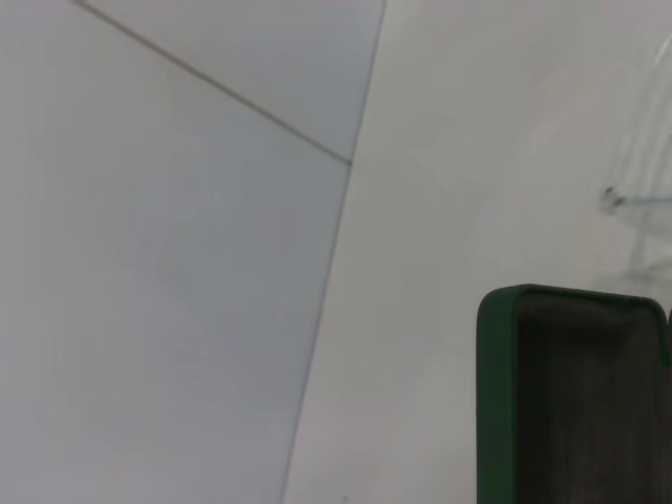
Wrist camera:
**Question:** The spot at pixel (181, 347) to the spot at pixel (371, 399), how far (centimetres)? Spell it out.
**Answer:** thirteen centimetres

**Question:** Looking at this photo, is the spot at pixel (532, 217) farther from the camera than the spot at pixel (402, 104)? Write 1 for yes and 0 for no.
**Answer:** 0

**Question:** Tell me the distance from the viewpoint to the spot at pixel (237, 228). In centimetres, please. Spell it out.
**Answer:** forty-six centimetres

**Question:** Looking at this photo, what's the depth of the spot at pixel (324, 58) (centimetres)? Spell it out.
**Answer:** fifty-six centimetres

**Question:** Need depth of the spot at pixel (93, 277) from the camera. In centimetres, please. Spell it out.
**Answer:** thirty-nine centimetres

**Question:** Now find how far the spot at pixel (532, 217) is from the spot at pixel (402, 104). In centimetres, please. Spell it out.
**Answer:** twenty-one centimetres

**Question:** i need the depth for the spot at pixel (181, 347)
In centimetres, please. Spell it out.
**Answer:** forty-one centimetres

